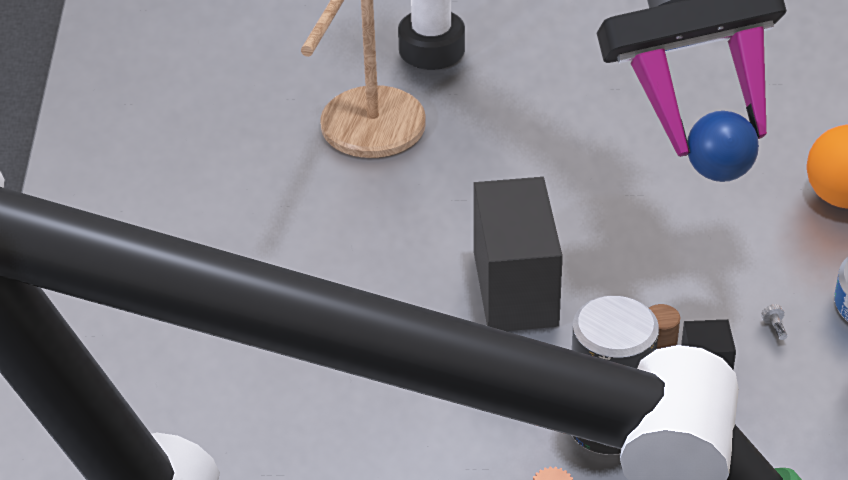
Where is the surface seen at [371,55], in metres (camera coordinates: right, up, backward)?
(-0.050, 0.175, -1.652)

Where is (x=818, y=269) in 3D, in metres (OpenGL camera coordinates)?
(0.353, -0.026, -1.553)

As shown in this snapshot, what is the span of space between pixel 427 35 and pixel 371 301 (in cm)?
77.0

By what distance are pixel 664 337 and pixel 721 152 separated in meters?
0.17

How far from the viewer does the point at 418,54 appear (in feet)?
5.80

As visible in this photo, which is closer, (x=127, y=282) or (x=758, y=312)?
(x=127, y=282)

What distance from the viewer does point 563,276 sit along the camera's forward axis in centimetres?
155.3

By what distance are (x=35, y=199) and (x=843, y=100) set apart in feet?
3.18

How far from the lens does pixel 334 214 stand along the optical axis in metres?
1.62

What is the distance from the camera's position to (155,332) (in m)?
1.51

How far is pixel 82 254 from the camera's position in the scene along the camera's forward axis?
1.00 m

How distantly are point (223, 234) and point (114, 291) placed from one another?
59.3 cm

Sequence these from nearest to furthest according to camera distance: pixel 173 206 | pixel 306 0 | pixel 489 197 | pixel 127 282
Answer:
pixel 127 282 → pixel 489 197 → pixel 173 206 → pixel 306 0

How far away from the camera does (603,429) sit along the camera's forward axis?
105.4 centimetres

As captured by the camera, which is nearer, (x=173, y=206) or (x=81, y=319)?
(x=81, y=319)

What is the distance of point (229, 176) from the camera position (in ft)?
5.46

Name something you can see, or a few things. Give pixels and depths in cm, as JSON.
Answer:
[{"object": "bolt", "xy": [775, 319], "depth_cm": 148.9}]

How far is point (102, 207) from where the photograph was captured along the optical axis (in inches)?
64.38
